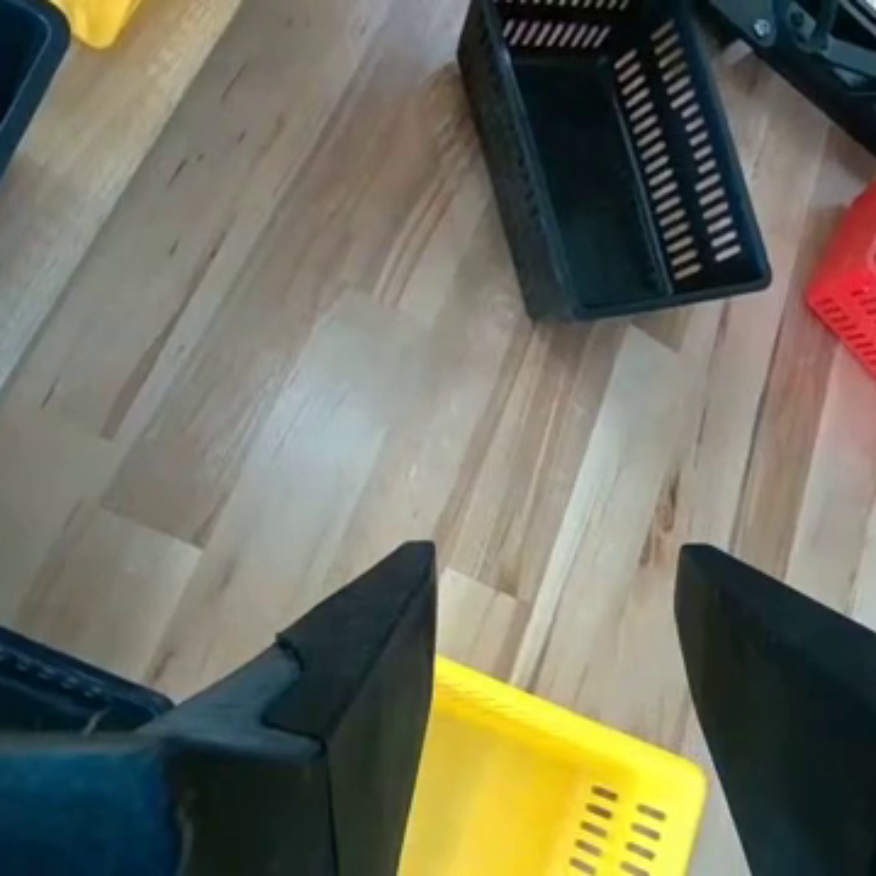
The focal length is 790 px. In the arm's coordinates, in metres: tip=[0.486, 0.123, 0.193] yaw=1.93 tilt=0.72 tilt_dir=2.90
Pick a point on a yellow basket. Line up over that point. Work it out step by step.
Yellow basket: at (551, 794)
Going straight down, the gripper lands at: (283, 608)
Error right in the picture ≈ 0.113 m
Error up in the picture ≈ -0.074 m
Picture right, in the arm's axes = (cos(yaw), sin(yaw)) = (cos(1.93), sin(1.93)) = (-0.352, 0.936)
Picture up, in the arm's axes = (-sin(yaw), cos(yaw)) = (-0.936, -0.352)
Move = error right * picture right + error up * picture up = 0.113 * (-0.352, 0.936) + (-0.074) * (-0.936, -0.352) = (0.029, 0.132) m
Goal = tip + move = (0.486, 0.123) + (0.029, 0.132) = (0.515, 0.255) m
Distance to move = sqrt(0.029^2 + 0.132^2) = 0.135 m
Already lined up (within 0.02 m)? 0.135 >= 0.02, so no
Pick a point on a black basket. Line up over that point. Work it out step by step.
Black basket: at (609, 156)
Going straight down, the gripper lands at: (283, 608)
Error right in the picture ≈ 0.145 m
Error up in the picture ≈ 0.222 m
Picture right, in the arm's axes = (cos(yaw), sin(yaw)) = (cos(1.93), sin(1.93)) = (-0.352, 0.936)
Picture up, in the arm's axes = (-sin(yaw), cos(yaw)) = (-0.936, -0.352)
Move = error right * picture right + error up * picture up = 0.145 * (-0.352, 0.936) + 0.222 * (-0.936, -0.352) = (-0.259, 0.058) m
Goal = tip + move = (0.486, 0.123) + (-0.259, 0.058) = (0.227, 0.181) m
Distance to move = sqrt((-0.259)^2 + 0.058^2) = 0.265 m
Already lined up (within 0.02 m)? 0.265 >= 0.02, so no
